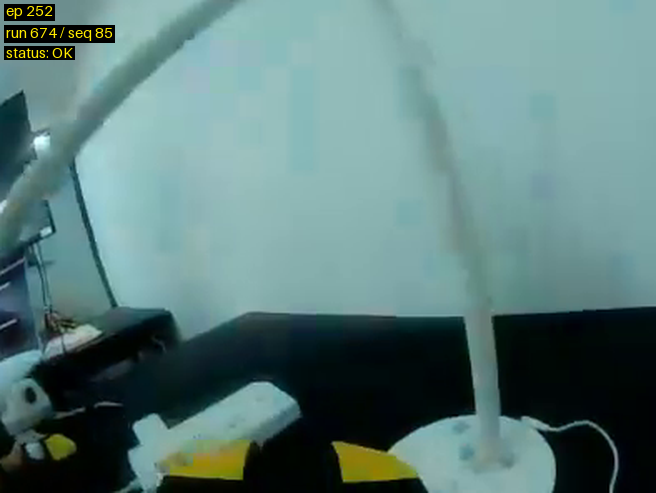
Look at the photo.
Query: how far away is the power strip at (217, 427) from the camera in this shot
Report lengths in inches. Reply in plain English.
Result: It's about 13.0 inches away.
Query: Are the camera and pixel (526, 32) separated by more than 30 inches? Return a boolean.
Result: false
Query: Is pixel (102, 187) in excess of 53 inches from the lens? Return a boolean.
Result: true
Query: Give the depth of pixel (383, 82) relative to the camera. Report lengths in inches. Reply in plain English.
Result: The depth is 21.0 inches.
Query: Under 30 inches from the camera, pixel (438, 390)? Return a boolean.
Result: true
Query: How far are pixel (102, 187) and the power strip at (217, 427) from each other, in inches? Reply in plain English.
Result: My estimate is 75.7 inches.
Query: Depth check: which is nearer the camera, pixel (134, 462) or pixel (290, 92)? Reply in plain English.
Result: Closer: pixel (134, 462)
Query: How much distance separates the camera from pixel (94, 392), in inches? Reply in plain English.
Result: About 23.4 inches from the camera.
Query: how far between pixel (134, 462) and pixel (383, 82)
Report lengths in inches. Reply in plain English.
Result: About 24.9 inches apart.
